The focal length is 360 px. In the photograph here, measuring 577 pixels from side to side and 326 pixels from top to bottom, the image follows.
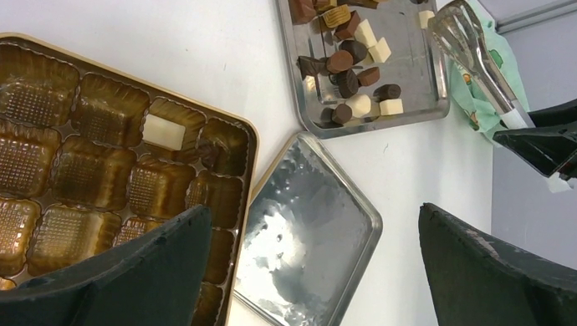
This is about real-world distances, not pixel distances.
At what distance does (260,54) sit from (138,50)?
4.80 inches

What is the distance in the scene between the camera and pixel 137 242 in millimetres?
106

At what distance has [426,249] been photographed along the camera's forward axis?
133 millimetres

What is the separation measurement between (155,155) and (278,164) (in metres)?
0.13

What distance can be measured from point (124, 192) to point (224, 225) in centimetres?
7.8

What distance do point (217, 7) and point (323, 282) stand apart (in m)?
0.31

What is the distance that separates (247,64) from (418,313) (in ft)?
1.41

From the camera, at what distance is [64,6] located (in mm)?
277

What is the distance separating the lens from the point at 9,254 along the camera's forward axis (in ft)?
0.78

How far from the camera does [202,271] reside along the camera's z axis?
0.14m

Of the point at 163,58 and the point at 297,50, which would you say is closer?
the point at 163,58

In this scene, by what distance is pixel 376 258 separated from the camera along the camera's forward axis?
47.4 centimetres

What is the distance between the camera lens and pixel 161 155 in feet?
0.96

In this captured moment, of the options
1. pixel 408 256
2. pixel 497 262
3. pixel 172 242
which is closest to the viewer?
pixel 497 262

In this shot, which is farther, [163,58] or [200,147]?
[163,58]

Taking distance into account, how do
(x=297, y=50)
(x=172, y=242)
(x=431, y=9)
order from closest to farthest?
(x=172, y=242) < (x=297, y=50) < (x=431, y=9)

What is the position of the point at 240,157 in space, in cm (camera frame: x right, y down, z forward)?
(-3.9, -0.4, 30.5)

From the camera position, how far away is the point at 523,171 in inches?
29.53

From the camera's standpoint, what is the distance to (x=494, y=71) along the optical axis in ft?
1.29

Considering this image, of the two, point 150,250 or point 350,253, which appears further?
point 350,253

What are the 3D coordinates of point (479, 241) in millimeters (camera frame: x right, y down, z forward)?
(53, 22, 96)

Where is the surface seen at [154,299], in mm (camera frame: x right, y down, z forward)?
(-36, 37, 99)

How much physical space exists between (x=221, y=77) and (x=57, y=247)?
0.632ft
